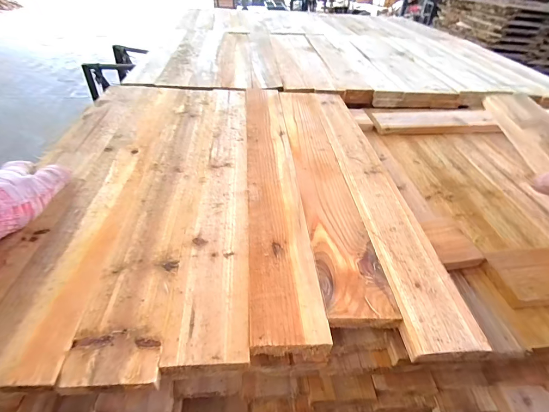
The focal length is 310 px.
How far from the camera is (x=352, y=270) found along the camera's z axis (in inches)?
11.10

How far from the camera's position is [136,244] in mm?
284

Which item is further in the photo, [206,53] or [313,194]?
[206,53]

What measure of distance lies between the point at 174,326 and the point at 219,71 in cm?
58.0

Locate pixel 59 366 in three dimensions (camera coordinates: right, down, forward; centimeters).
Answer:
(-14.2, 10.5, 20.1)

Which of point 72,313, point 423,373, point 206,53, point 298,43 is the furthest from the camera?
point 298,43

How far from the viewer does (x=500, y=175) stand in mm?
470

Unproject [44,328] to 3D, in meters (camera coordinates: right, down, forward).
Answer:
(-0.164, 0.087, 0.218)

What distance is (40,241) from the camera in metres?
0.278

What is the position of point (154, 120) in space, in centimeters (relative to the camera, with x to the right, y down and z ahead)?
(-18.1, -13.0, 46.3)

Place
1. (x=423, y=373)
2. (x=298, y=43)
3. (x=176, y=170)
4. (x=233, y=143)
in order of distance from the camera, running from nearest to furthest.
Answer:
(x=423, y=373)
(x=176, y=170)
(x=233, y=143)
(x=298, y=43)

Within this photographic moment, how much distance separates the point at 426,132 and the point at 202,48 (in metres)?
0.577

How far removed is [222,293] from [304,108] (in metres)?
0.392

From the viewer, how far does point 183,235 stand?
0.299 meters

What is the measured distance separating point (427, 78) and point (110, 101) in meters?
0.653

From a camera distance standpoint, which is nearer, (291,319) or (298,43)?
(291,319)

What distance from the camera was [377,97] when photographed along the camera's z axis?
628 millimetres

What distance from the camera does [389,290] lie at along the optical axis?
0.268m

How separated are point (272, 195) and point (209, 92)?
30.6 cm

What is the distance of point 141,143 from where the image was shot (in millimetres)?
415

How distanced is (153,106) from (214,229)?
0.301 m

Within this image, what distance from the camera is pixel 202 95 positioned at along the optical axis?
547mm

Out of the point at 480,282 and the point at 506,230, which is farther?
the point at 506,230
